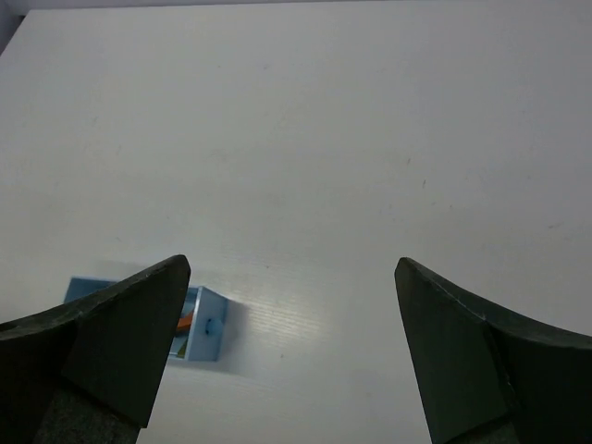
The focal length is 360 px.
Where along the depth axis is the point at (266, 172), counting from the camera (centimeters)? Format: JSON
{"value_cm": 49.2}
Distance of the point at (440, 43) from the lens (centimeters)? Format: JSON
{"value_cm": 52.0}
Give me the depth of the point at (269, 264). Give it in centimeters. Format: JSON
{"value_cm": 44.3}
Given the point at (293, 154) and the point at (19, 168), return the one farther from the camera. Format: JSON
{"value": "point at (19, 168)"}
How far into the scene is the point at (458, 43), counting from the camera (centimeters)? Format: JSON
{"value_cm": 51.5}
